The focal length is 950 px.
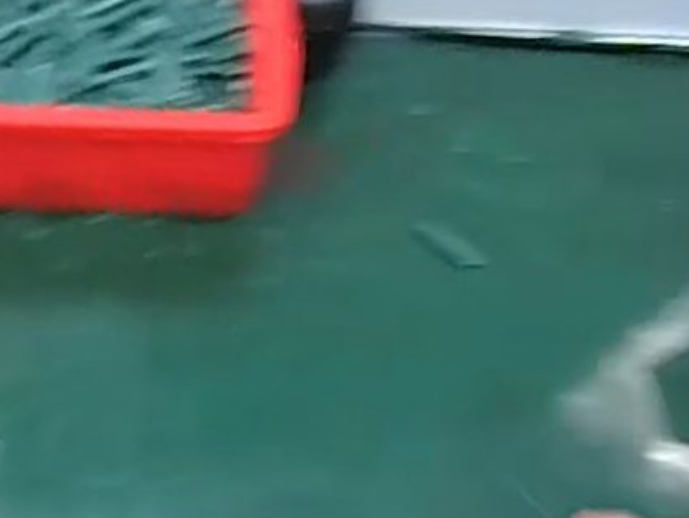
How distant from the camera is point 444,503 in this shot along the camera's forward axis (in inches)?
16.46

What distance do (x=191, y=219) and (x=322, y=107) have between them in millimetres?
117

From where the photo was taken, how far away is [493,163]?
0.57 m

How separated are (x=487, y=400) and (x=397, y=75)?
0.746ft

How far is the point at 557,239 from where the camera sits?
1.733 ft

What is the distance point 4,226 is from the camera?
474mm

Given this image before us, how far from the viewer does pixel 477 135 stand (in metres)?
0.58

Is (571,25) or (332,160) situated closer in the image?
(332,160)

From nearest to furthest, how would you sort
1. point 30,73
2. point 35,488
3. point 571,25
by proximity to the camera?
1. point 35,488
2. point 30,73
3. point 571,25

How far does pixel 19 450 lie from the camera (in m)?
0.39

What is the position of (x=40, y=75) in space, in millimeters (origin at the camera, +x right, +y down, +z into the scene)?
(-166, -101, 510)

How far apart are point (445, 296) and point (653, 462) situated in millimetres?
124

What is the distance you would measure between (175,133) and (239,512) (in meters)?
0.19

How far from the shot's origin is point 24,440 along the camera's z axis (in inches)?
15.66

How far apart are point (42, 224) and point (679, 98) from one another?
0.37 metres

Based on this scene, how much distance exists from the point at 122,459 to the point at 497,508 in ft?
0.54

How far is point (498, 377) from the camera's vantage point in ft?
1.54

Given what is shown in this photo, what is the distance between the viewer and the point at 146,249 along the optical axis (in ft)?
1.59

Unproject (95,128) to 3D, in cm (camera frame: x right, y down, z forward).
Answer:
(-12.4, -6.5, 46.7)

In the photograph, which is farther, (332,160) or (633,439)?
(332,160)

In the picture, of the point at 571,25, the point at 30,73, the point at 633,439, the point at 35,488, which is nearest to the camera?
the point at 35,488

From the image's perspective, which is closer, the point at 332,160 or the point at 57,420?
the point at 57,420

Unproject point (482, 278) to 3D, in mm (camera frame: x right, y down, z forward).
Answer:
(69, 11, 509)
